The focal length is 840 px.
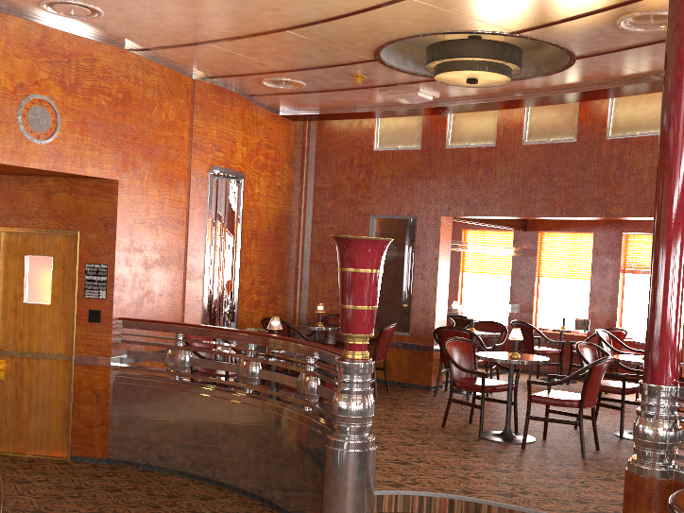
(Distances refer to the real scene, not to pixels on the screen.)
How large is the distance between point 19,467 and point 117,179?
8.38ft

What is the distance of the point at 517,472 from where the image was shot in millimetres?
5999

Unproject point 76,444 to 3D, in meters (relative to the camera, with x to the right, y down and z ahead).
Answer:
(-2.30, 1.63, 7.28)

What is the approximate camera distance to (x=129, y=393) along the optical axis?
23.6 feet

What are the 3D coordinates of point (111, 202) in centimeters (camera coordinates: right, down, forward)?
(-197, -46, 726)

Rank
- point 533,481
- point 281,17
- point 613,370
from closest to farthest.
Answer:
point 533,481 → point 281,17 → point 613,370

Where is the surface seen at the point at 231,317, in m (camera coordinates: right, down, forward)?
(-1.19, 0.67, 9.12)

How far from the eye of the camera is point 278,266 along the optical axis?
10.3 meters

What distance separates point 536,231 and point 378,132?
10.1ft

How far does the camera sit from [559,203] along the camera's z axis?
880 cm

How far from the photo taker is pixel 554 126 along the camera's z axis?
8935 mm

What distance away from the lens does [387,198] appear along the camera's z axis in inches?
402

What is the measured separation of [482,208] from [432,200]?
68cm

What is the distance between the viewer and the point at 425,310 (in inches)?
389

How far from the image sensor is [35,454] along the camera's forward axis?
7.41 m

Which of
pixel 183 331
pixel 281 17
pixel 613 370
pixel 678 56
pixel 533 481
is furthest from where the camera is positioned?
pixel 613 370

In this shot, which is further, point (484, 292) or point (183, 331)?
point (484, 292)

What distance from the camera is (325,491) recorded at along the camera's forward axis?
203 inches

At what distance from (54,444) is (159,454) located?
1040mm

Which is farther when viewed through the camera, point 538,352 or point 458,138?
point 538,352

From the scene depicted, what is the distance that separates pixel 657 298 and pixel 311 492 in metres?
2.60

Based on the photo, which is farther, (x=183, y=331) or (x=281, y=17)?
(x=183, y=331)

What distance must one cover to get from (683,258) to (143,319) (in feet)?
14.6
